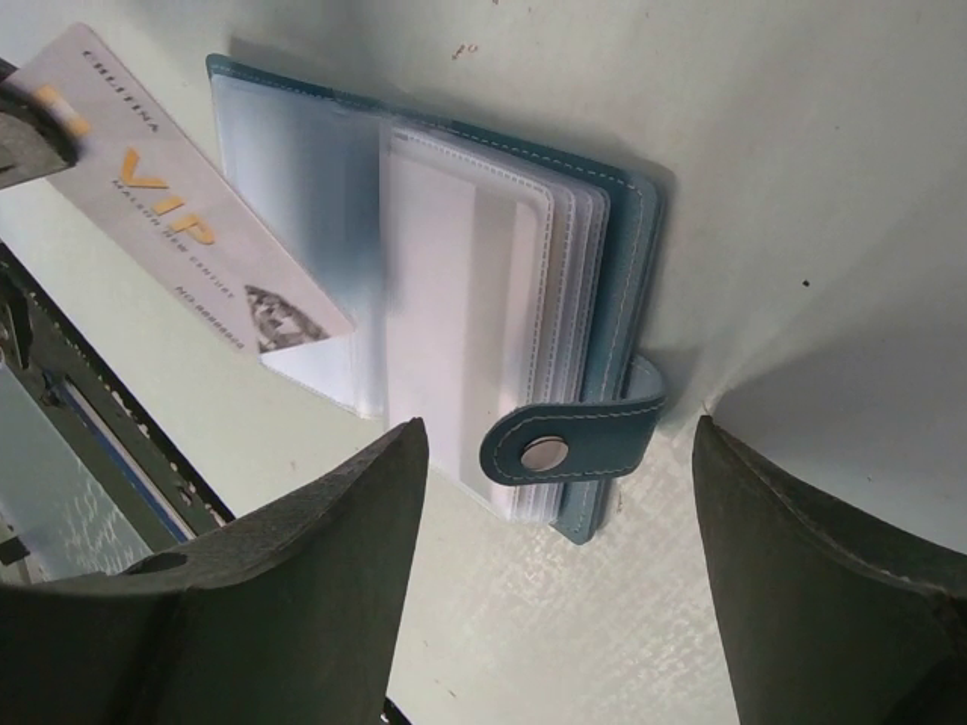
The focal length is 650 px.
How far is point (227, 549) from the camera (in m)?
0.08
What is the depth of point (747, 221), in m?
0.13
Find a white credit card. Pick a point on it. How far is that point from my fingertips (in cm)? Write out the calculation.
Where the fingertips would meet: at (557, 436), depth ≈ 14.9 cm
White credit card: at (147, 188), depth ≈ 15.5 cm
Ahead = object depth - fingertip depth = 15.5 - 14.9 = 0.6 cm
Right of the fingertips ≈ -9.9 cm
Down from the fingertips ≈ -5.9 cm
Distance = √(ahead² + right² + down²) = √(0.6² + (-9.9)² + (-5.9)²) = 11.5 cm
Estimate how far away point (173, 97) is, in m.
0.23
